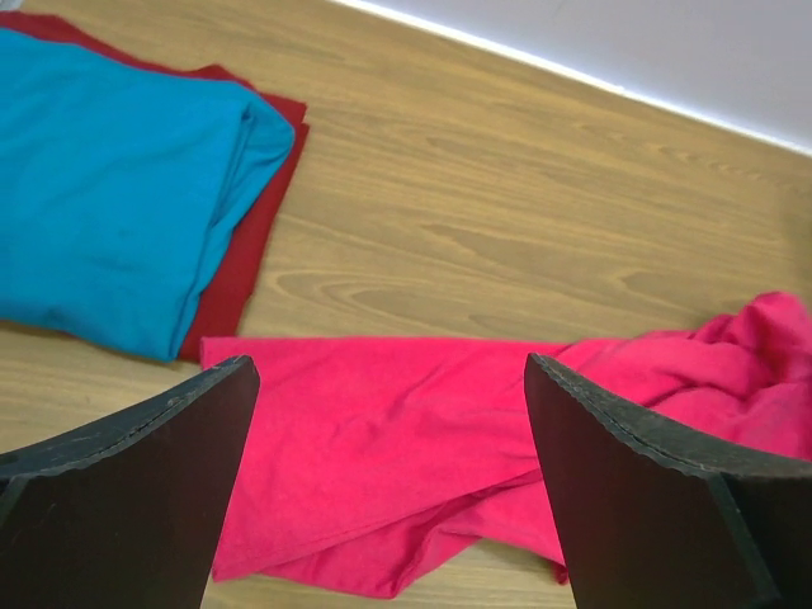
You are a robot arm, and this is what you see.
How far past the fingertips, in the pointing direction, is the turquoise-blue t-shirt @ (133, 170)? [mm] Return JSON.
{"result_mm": 204}
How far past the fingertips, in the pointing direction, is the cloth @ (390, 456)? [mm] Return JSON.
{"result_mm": 55}
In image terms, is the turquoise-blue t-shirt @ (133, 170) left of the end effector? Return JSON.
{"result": true}
